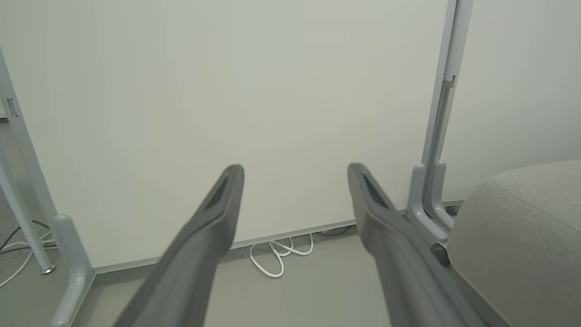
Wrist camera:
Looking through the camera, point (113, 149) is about 616 mm away.
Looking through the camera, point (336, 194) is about 804 mm away.
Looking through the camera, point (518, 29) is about 709 mm away.
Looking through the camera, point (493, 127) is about 838 mm away.
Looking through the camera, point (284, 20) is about 585 mm away.
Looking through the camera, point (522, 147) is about 902 mm away.
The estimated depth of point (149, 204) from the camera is 685 mm.
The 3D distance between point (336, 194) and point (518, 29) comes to 700 mm.
